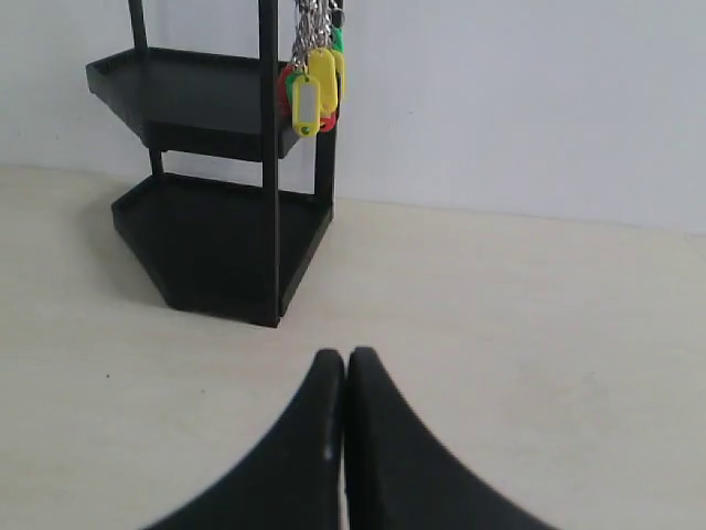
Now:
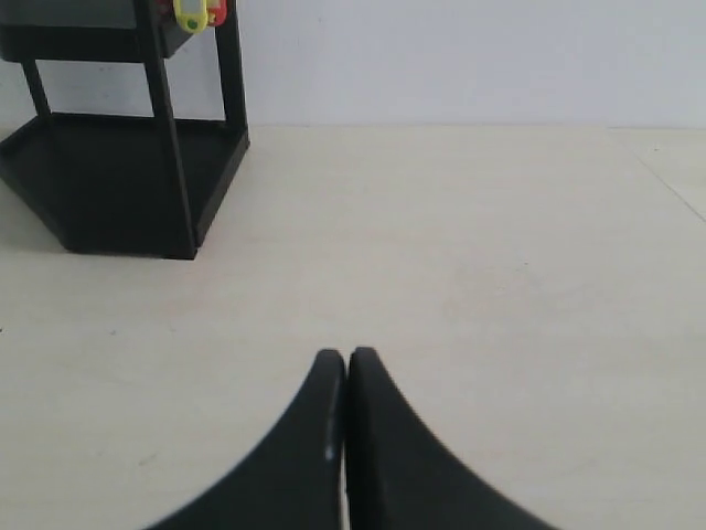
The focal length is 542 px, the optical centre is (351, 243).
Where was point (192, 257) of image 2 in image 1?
[275, 326]
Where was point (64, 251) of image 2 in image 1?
[165, 306]
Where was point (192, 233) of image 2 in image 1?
[278, 303]
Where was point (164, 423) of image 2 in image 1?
hidden
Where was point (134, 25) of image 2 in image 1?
[259, 131]
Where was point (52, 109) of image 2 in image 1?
[165, 170]
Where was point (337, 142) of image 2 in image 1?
[414, 224]
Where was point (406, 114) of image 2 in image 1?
[483, 202]
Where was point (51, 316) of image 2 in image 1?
[151, 368]
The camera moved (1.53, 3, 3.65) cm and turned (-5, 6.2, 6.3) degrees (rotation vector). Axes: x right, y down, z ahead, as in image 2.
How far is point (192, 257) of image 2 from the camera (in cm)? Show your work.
In image 1: (275, 326)
Lens distortion: small
Corrected for the turn = (275, 326) rotated by (5, -6.2, -6.3) degrees = (222, 290)
Parallax in y = 290 - 257 = 33 px
Pixels from centre = 290 - 243 = 47 px
Depth = (focal length * move down - pixels from centre * move ahead) / parallax = (542 * 3 - 47 * 3.65) / 33 = (1626 - 171.55) / 33 = 1454.45 / 33 = 44.1 cm
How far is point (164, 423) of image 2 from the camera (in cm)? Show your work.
In image 1: hidden, so can't triangulate
Depth ≈ 31.4 cm
